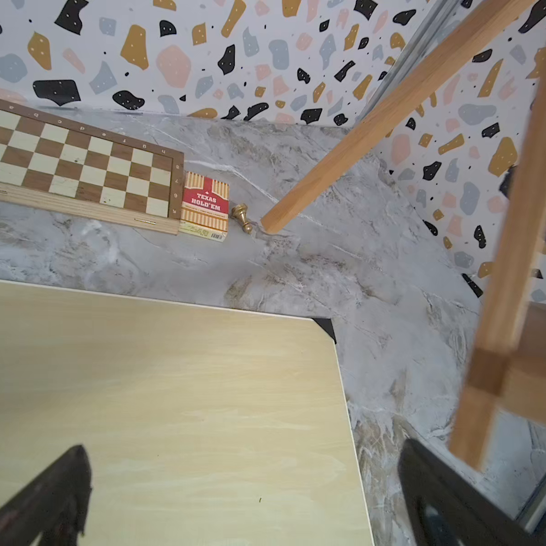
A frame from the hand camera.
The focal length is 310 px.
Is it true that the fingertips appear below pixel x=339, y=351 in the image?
Yes.
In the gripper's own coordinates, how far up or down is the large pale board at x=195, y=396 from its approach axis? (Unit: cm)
Down by 15 cm.
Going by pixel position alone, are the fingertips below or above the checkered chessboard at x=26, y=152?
Below.
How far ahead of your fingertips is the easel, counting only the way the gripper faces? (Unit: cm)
3 cm.
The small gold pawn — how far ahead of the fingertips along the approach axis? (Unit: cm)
38 cm.
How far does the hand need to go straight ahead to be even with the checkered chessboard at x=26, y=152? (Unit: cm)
30 cm.
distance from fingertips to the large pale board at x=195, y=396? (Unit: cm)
24 cm.
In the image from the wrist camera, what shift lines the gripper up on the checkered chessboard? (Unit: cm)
Left by 25 cm, up by 6 cm.
